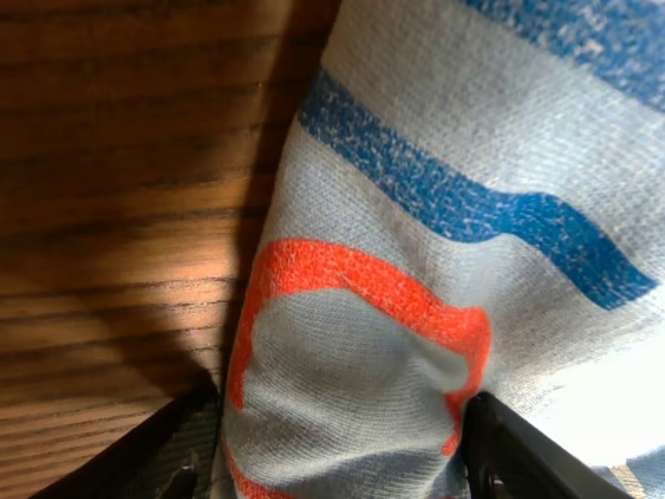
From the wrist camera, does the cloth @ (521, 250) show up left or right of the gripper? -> right
